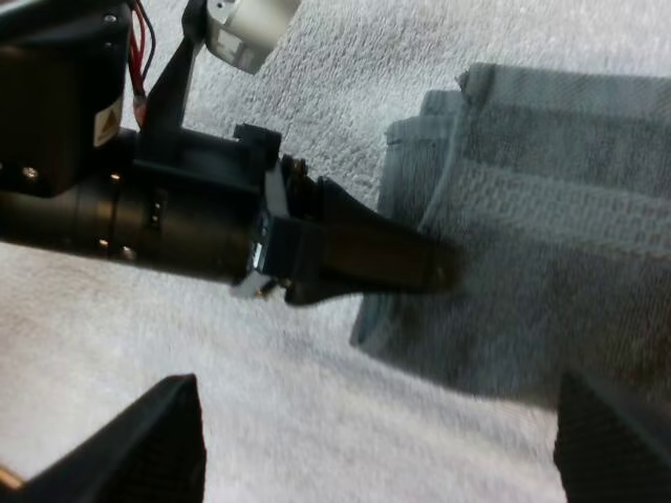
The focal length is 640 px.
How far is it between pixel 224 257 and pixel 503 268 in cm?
14.4

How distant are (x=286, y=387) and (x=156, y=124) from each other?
0.592ft

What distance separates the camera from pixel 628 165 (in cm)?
29.6

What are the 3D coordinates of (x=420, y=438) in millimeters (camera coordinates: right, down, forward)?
(40, 91, 329)

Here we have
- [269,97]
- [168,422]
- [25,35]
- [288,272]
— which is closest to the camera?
[168,422]

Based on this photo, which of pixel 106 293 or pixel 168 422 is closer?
pixel 168 422

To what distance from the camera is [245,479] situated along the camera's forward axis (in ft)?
1.22

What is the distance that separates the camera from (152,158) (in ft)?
0.77

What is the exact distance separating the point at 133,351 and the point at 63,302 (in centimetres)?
7.4

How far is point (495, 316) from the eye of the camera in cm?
31.5

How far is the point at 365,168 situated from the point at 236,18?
14.7 centimetres

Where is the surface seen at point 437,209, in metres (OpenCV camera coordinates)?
(0.049, -0.027, 0.331)

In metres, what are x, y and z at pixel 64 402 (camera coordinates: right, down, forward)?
(-0.191, 0.097, 0.442)

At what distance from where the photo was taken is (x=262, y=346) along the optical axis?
0.38 meters

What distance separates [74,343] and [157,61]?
0.662 ft

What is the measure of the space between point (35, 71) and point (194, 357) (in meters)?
0.24

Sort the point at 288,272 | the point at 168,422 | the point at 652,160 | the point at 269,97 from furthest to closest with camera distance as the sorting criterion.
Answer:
the point at 269,97
the point at 652,160
the point at 288,272
the point at 168,422

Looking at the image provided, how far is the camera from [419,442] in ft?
1.08

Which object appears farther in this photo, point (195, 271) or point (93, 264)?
point (93, 264)

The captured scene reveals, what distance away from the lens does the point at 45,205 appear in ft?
0.73

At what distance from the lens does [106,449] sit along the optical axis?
80mm

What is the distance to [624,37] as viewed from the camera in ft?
1.01

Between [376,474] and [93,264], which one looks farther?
[93,264]
